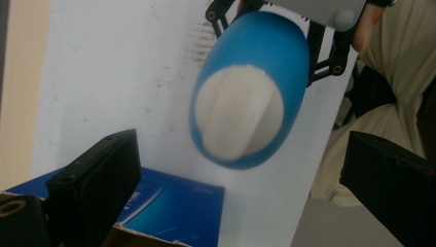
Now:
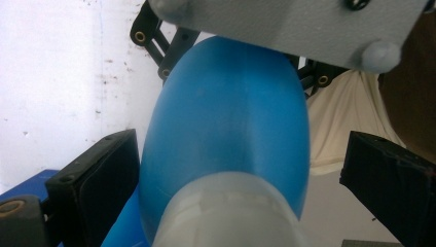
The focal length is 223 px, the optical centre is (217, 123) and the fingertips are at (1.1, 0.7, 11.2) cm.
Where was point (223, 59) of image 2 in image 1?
[285, 47]
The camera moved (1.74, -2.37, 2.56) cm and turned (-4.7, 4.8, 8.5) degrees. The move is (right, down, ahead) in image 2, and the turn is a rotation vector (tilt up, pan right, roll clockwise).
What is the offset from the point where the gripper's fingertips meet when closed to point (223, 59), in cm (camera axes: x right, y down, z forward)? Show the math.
In image 1: (285, 47)
Lens distortion: small
Without the rotation = (285, 47) rotated by (4.7, -4.8, -8.5) degrees = (254, 20)
Parallax in y = 20 - 59 = -39 px
Pixels from centre = 20 - 123 = -103 px
Depth = (focal length * move down - pixels from centre * move ahead) / parallax = (223 * (-2.37) - (-103) * 2.56) / (-39) = (-528.51 - (-263.68)) / (-39) = -264.83 / (-39) = 6.8 cm
Right of the camera = (x - centre x) * depth / focal length = (223 - 217) * 6.8 / 223 = 0.2 cm
Down from the camera = (y - centre y) * depth / focal length = (59 - 123) * 6.8 / 223 = -2.0 cm
From the fingertips = (right, down, depth) - fingertips = (0.2, -2.0, 6.8) - (1.1, 0.7, 11.2) = (-0.9, -2.7, -4.4) cm
Would closing now pinch that exact spot? no
